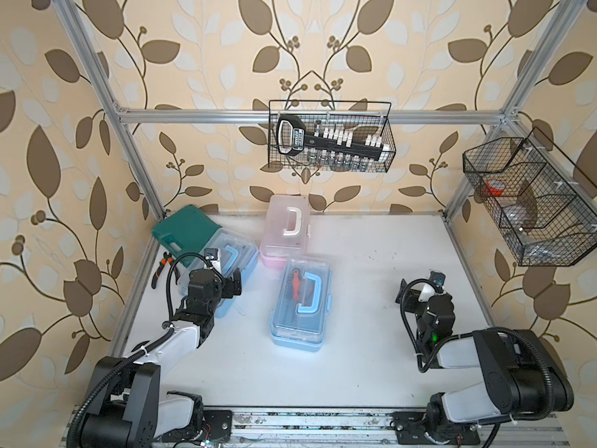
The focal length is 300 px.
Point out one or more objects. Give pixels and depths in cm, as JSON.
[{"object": "black socket set holder", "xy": [323, 146], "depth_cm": 87.2}, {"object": "red tape roll", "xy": [494, 188], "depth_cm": 82.3}]
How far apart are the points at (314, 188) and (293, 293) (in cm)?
45.4
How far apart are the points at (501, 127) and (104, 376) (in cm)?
118.0
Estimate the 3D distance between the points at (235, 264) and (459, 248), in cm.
86.3
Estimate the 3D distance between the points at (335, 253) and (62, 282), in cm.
81.2
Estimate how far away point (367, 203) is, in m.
1.222
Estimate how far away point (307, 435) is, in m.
0.747
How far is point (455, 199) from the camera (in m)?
1.186
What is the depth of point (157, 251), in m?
1.130
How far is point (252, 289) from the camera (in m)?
1.052
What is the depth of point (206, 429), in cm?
74.3
